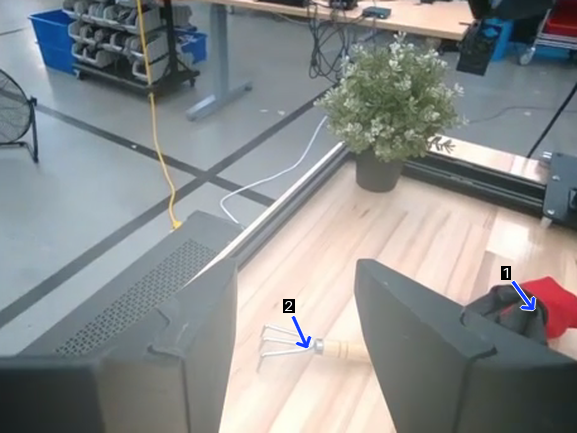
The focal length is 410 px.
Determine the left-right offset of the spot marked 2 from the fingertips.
Should be 33 millimeters to the right.

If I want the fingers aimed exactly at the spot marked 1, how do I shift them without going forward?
252 millimeters to the right and 170 millimeters down.

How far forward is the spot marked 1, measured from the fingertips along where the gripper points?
243 millimeters along the approach axis.

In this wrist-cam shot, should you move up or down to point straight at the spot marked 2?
Go down to aim at the spot marked 2.

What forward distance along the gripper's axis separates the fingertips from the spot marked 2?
About 238 millimeters.

